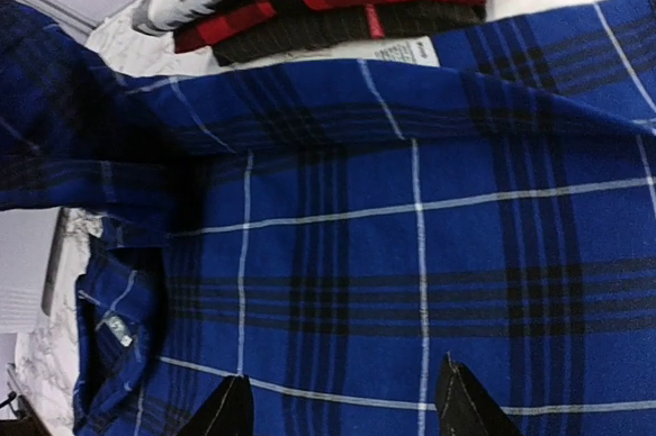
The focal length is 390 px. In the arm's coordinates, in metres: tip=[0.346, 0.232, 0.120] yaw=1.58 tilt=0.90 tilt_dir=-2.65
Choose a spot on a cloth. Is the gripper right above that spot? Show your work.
Cloth: pixel (360, 220)
Going straight down, the gripper lands at: (437, 355)
Gap right in the picture ~ -0.040 m
Gap up in the picture ~ 0.076 m
Picture right, in the arm's axes = (cos(yaw), sin(yaw)) = (cos(1.58), sin(1.58)) = (-0.009, 1.000)
Picture up, in the arm's axes = (-sin(yaw), cos(yaw)) = (-1.000, -0.009)
Move = gap right * picture right + gap up * picture up = -0.040 * (-0.009, 1.000) + 0.076 * (-1.000, -0.009) = (-0.076, -0.041) m
Target = tip + move = (0.346, 0.232) + (-0.076, -0.041) = (0.270, 0.191) m
Distance to move = sqrt((-0.076)**2 + (-0.041)**2) = 0.086 m
Lined up (within 0.02 m)? 0.086 >= 0.02, so no
